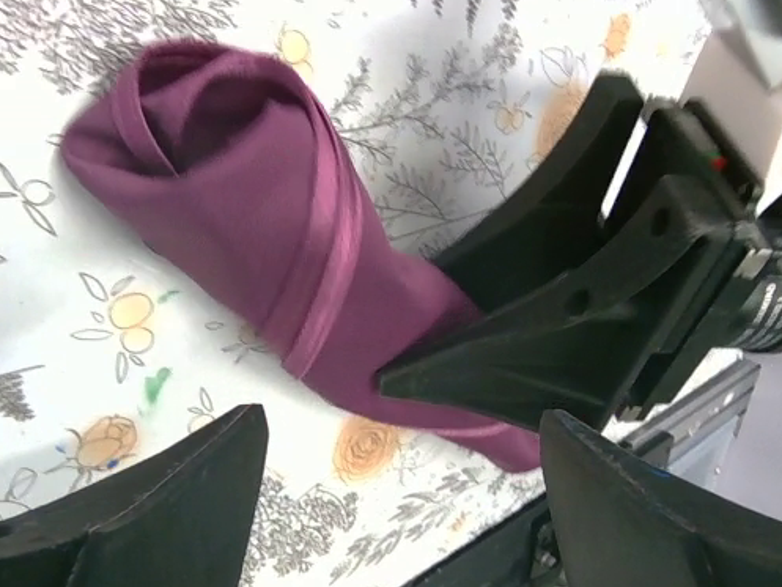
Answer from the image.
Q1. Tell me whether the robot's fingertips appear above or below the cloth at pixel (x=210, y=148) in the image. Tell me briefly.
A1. In the image, the robot's fingertips are below the cloth at pixel (x=210, y=148).

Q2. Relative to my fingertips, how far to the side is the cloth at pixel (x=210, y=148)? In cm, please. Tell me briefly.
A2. Something like 5.3 cm to the left.

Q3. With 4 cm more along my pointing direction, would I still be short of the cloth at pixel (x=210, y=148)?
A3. yep

